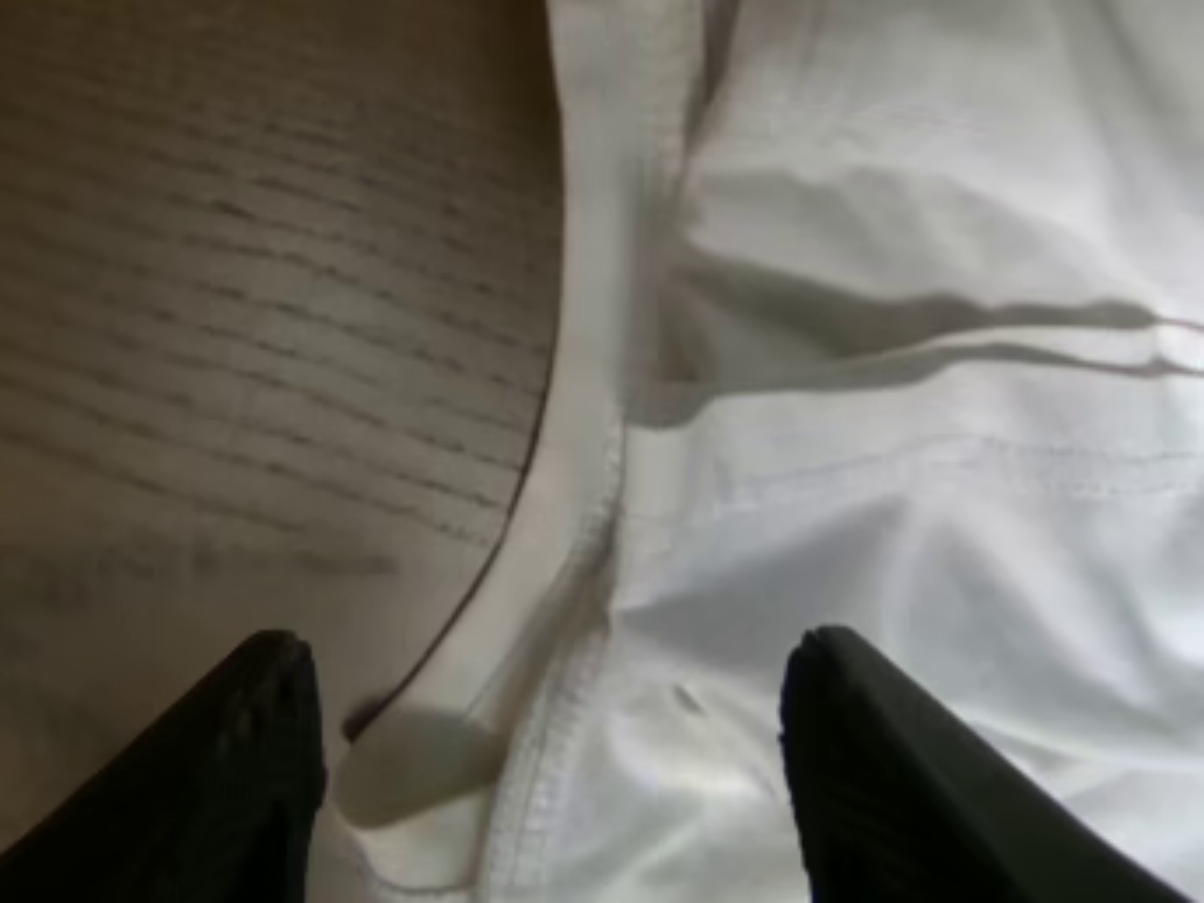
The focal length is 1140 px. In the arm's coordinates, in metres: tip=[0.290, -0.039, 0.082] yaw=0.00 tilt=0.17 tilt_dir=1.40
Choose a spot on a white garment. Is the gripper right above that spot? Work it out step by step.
White garment: pixel (1111, 358)
Going straight down, the gripper lands at: (535, 329)
Offset right in the picture ≈ 0.085 m
Offset up in the picture ≈ 0.001 m
Picture right, in the arm's axes = (cos(yaw), sin(yaw)) = (cos(0.00), sin(0.00)) = (1.000, 0.000)
Picture up, in the arm's axes = (-sin(yaw), cos(yaw)) = (0.000, 1.000)
Move = offset right × picture right + offset up × picture up = 0.085 × (1.000, 0.000) + 0.001 × (0.000, 1.000) = (0.085, 0.001) m
Goal = tip + move = (0.290, -0.039) + (0.085, 0.001) = (0.375, -0.038) m
Distance to move = √(0.085² + 0.001²) = 0.085 m
Lined up (within 0.02 m)? 0.085 ≥ 0.02, so no
